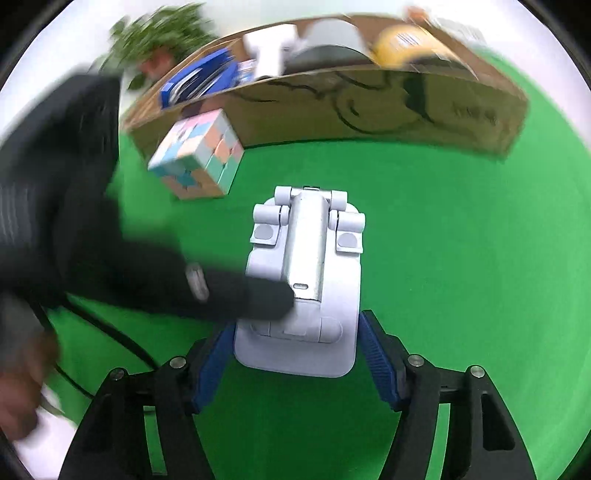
(1) How far from the camera would you say the spot at column 310, row 338 is, in centimeters? Use a full sentence.
Solution: The spot at column 310, row 338 lies at roughly 9.5 centimeters from the camera.
(2) The spot at column 270, row 340 or the spot at column 384, row 347: which one is farther away from the camera? Use a full sentence.
Solution: Between the spot at column 270, row 340 and the spot at column 384, row 347, the object deeper in the scene is the spot at column 270, row 340.
(3) Could you check if the spot at column 395, row 357 is closer to the camera than 10 centimeters?
Solution: Yes
(4) I'd like the distance from the camera to the spot at column 180, row 374. Use centimeters. Use a full sentence.
Solution: Measured from the camera, the spot at column 180, row 374 is 6.1 centimeters away.
(5) How far apart, point to point, are the spot at column 384, row 347 and the spot at column 310, row 338, in centimeters? Use a full sentence.
Solution: As the crow flies, the spot at column 384, row 347 to the spot at column 310, row 338 is 3.3 centimeters.
(6) What's the z-distance of the spot at column 212, row 370 from the camera, in centimeters? Use a full sentence.
Solution: The spot at column 212, row 370 appears at a camera distance of 7.5 centimeters.
(7) How far is the spot at column 404, row 360 from where the picture was taken, in centimeters? Use a full sentence.
Solution: The estimated depth of the spot at column 404, row 360 from the camera is 6.8 centimeters.
